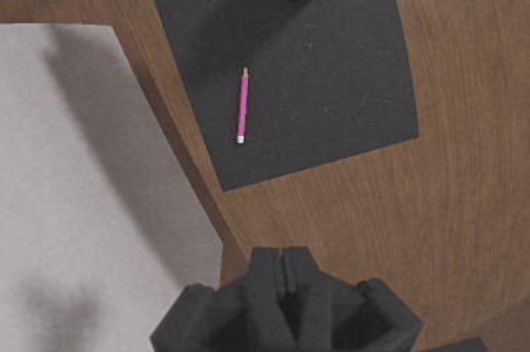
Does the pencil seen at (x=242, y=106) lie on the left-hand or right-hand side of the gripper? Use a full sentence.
Measured against the claw, the pencil seen at (x=242, y=106) lies left.
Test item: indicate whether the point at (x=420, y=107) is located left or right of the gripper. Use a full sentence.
The side of the gripper that the point at (x=420, y=107) is on is the right.
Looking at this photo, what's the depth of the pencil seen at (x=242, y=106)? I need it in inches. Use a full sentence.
The distance between the lens and the pencil seen at (x=242, y=106) is 14.1 in.
